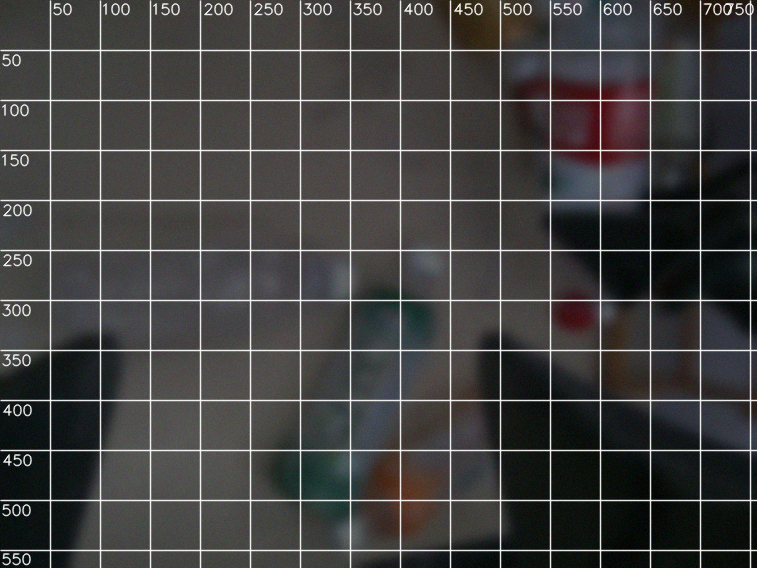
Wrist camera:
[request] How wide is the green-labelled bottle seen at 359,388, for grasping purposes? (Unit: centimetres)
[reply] Roughly 6.3 cm.
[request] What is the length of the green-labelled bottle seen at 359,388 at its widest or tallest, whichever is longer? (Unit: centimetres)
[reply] It's 21.5 cm long.
